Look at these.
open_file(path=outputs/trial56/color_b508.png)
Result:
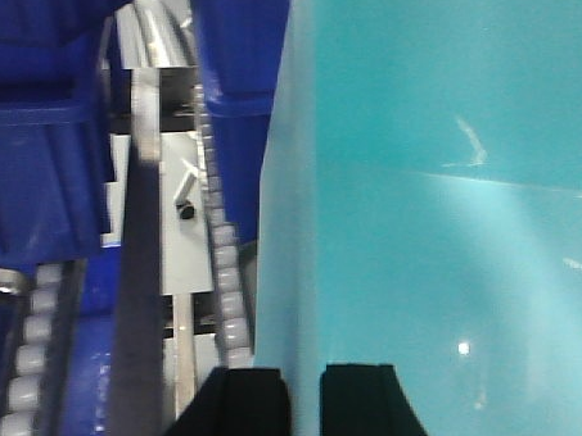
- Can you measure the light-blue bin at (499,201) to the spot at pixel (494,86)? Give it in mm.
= 43
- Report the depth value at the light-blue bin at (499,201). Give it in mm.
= 242
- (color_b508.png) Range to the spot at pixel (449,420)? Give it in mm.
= 222
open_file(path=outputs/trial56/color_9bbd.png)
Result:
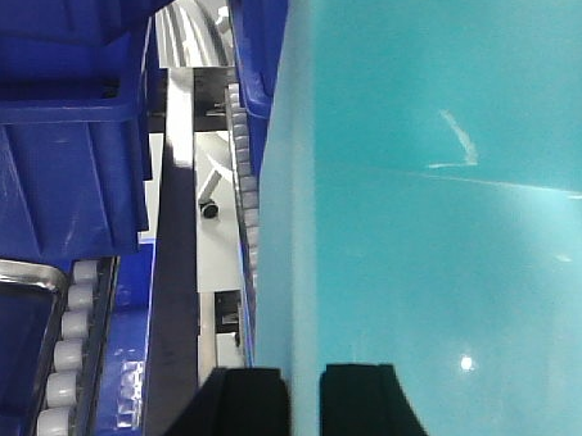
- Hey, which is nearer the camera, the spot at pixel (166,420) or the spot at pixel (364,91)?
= spot at pixel (364,91)
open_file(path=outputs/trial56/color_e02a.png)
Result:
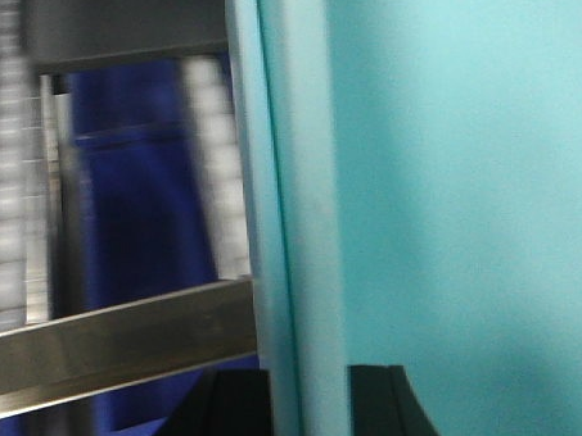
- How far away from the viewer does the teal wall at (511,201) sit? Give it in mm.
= 185
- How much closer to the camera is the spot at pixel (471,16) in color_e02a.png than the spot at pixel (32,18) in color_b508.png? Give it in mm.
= 332
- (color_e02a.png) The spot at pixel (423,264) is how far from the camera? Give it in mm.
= 178
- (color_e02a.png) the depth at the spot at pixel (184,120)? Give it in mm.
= 527
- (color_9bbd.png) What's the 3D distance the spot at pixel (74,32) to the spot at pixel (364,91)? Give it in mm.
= 380
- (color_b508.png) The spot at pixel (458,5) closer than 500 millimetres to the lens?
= yes
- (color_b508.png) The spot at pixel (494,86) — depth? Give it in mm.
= 236
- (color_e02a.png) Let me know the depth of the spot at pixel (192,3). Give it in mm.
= 526
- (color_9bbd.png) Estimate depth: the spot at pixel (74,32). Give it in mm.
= 543
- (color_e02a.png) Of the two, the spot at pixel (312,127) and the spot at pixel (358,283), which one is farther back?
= spot at pixel (358,283)
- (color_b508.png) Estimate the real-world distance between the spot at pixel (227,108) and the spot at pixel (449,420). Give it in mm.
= 449
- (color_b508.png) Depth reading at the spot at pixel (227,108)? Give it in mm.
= 618
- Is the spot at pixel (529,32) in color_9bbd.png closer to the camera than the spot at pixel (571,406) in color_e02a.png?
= no
